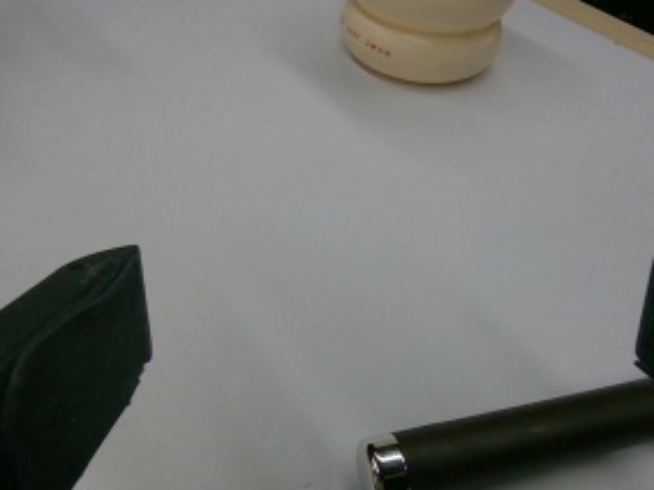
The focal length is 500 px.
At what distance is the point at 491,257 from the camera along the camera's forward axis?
213mm

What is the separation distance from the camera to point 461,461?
0.452 feet

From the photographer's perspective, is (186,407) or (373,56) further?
(373,56)

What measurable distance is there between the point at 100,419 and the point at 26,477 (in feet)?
0.05

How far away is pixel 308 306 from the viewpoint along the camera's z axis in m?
0.19

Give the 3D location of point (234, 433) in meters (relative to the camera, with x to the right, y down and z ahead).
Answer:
(-0.028, 0.059, 0.159)

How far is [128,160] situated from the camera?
0.799 feet

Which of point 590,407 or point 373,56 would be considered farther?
point 373,56

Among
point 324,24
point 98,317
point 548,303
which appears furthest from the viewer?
point 324,24

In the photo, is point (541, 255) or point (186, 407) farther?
point (541, 255)

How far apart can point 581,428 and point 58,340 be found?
143mm

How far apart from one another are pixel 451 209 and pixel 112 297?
183mm

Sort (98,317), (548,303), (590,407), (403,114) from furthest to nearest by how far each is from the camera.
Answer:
1. (403,114)
2. (548,303)
3. (590,407)
4. (98,317)

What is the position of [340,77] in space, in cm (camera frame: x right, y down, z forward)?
(0.9, -10.3, 30.6)

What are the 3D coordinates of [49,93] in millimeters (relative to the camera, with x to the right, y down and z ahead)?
(-151, -83, 277)

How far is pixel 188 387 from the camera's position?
168 millimetres

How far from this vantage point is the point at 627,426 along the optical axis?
0.491 feet

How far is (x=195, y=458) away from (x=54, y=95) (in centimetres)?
21.9

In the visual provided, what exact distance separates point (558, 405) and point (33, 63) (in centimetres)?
32.1

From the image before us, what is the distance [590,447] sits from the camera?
147mm

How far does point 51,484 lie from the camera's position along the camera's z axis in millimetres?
62

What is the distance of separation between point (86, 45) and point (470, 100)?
0.785 feet

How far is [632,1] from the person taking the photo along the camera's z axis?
5.364 feet
